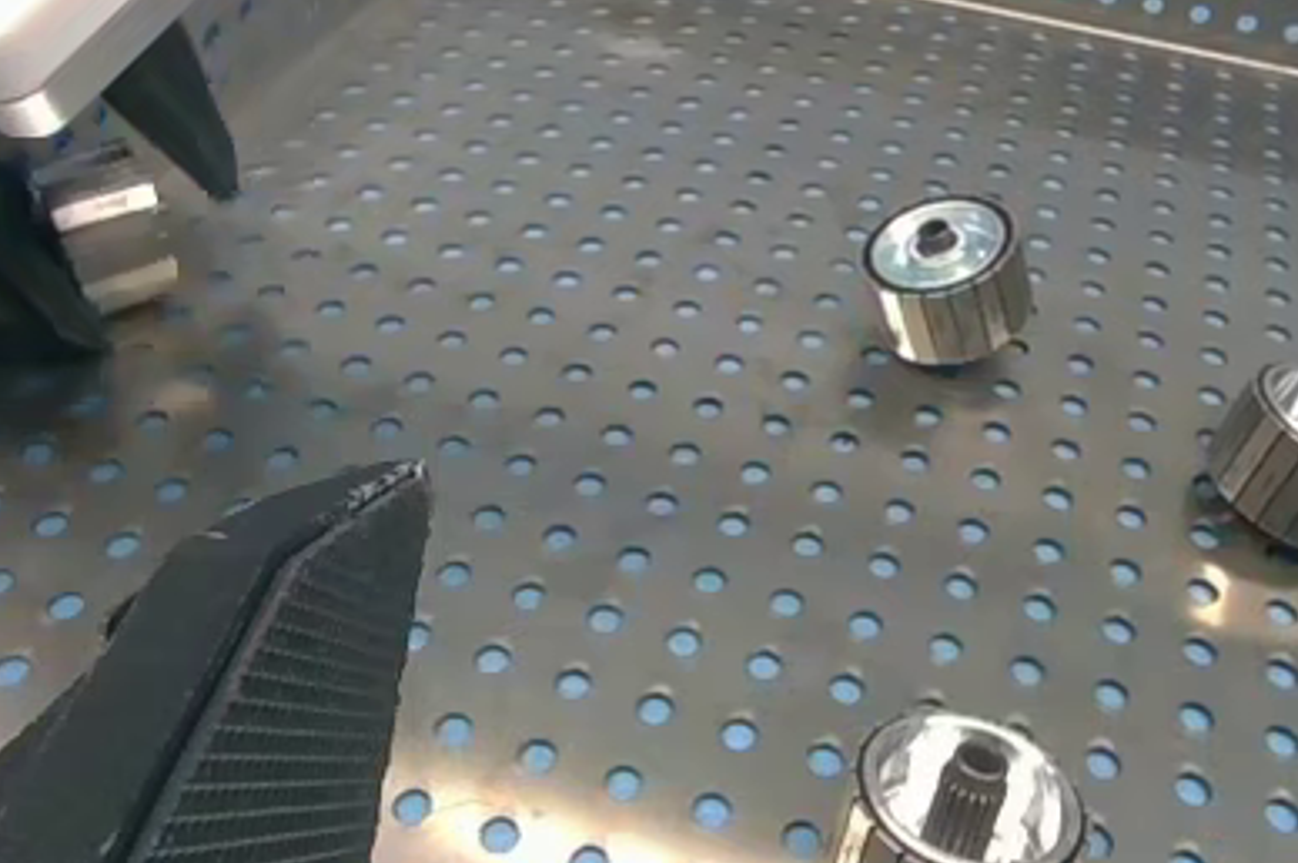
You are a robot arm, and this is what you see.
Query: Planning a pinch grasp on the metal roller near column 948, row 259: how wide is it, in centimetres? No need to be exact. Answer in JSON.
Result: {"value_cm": 3}
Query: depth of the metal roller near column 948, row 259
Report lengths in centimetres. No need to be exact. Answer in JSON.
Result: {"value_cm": 29}
